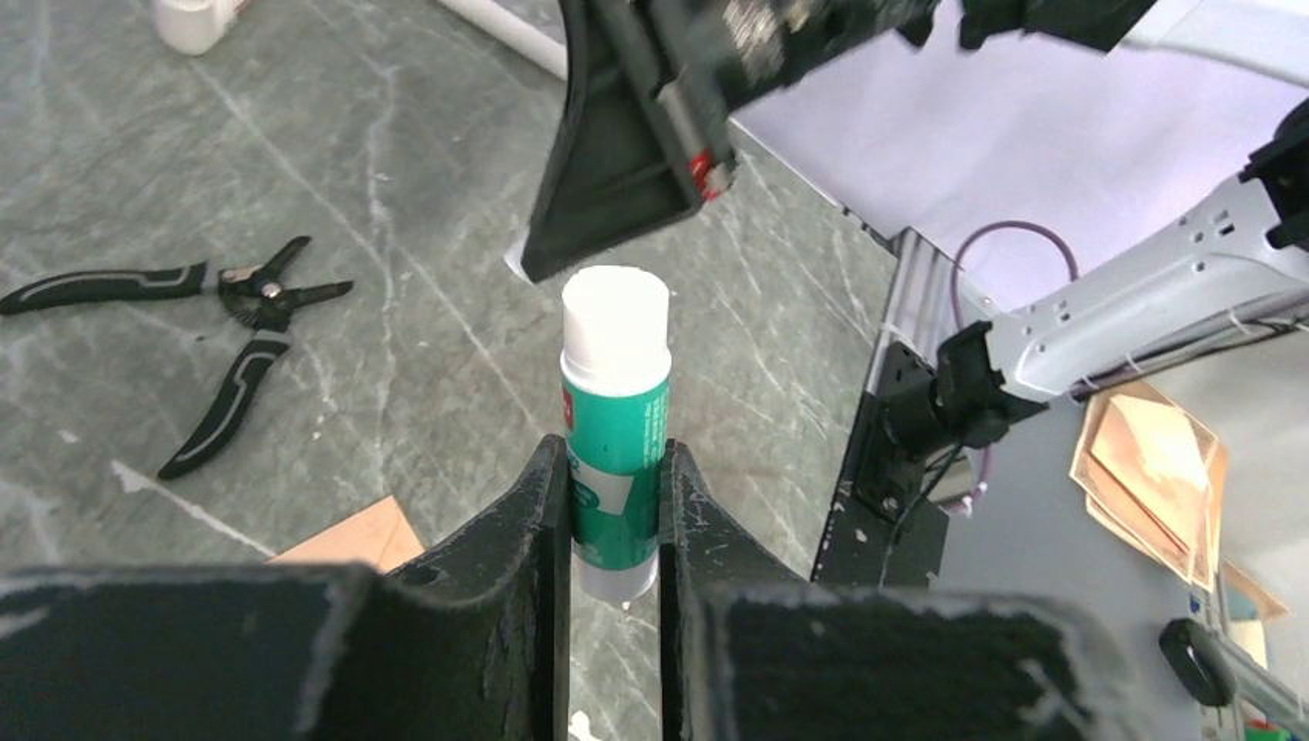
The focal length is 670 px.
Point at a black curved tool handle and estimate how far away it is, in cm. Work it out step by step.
Pixel: (270, 343)
Opposite edges: (182, 475), (279, 332)
Size in the image = √((279 − 182)² + (475 − 332)²) = 173 px
Physical size ≈ 9.7 cm
Depth = focal length × physical size ÷ size in the image = 670 × 9.7 ÷ 173 = 37.6 cm
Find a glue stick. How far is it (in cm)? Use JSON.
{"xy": [615, 362], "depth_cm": 10.7}
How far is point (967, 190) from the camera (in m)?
0.755
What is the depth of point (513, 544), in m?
0.087
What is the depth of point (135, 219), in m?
0.406
